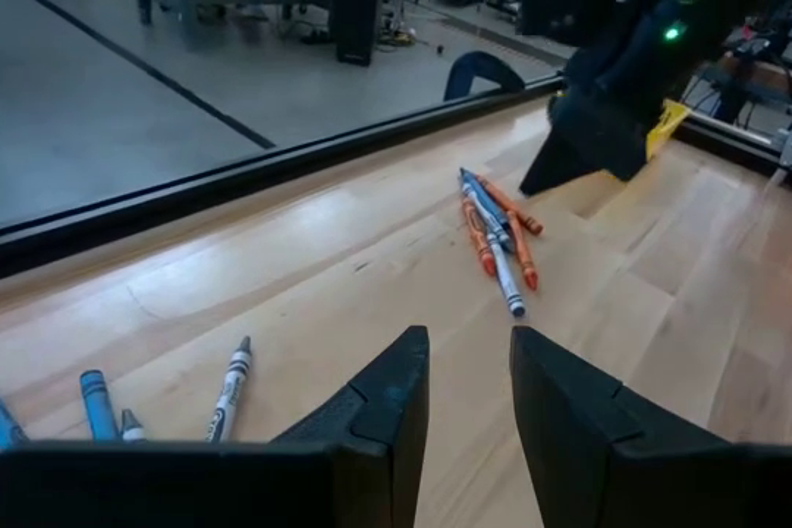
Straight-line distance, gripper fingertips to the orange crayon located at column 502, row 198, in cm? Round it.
Approximately 30 cm.

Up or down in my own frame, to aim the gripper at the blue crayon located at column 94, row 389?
Go down.

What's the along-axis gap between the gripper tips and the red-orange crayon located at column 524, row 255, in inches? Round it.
Looks like 9 in.

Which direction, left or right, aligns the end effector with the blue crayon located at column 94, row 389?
The answer is left.

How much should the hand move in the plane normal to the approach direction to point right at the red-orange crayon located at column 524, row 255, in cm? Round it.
Go 5 cm right and 5 cm down.

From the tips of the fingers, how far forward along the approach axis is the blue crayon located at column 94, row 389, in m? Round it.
About 0.07 m along the axis.

